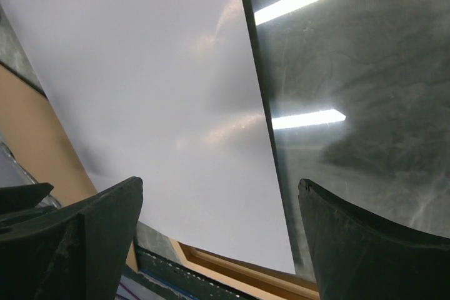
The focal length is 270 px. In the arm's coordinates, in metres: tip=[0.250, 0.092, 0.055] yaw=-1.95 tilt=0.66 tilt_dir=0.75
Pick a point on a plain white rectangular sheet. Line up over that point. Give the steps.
Plain white rectangular sheet: at (142, 64)
Where the gripper would land: (261, 145)
Gap right in the image ≈ -0.105 m
Gap up in the image ≈ 0.037 m
Image right, in the arm's axes = (cos(yaw), sin(yaw)) = (cos(-1.95), sin(-1.95)) = (-0.370, -0.929)
Image up, in the arm's axes = (-sin(yaw), cos(yaw)) = (0.929, -0.370)
Move = gap right × image right + gap up × image up = -0.105 × (-0.370, -0.929) + 0.037 × (0.929, -0.370) = (0.073, 0.084) m
New position = tip + move = (0.250, 0.092) + (0.073, 0.084) = (0.323, 0.176) m
Length of the move = √(0.073² + 0.084²) = 0.111 m
Lined up to begin with (within 0.02 m)? 0.111 ≥ 0.02, so no
